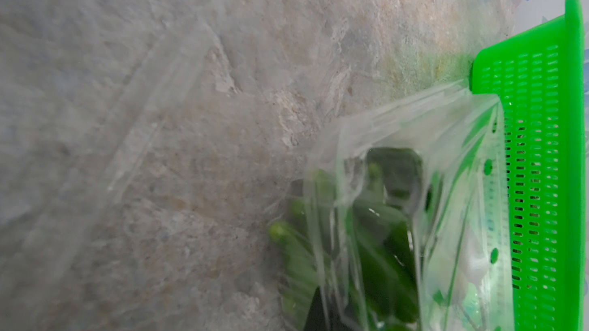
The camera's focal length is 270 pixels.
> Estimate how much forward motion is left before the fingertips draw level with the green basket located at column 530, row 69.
approx. 201 millimeters
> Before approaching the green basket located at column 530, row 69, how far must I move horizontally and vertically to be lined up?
right 192 millimeters, up 28 millimeters
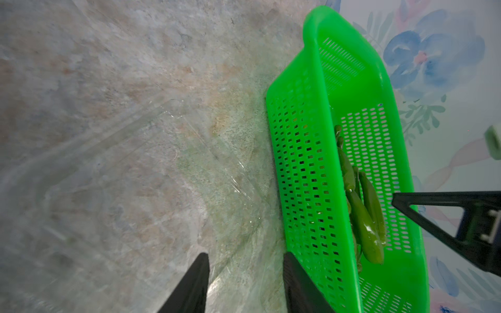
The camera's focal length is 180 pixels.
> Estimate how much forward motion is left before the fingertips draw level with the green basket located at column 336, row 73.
approx. 244 millimeters
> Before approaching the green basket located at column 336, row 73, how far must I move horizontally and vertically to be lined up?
right 143 millimeters, up 77 millimeters
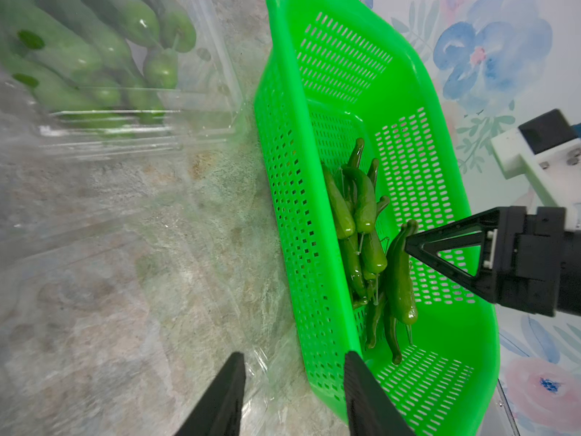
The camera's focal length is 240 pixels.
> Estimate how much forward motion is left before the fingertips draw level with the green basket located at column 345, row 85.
approx. 289 millimeters
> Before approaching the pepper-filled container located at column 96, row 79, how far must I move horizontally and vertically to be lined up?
left 118 millimeters, up 94 millimeters
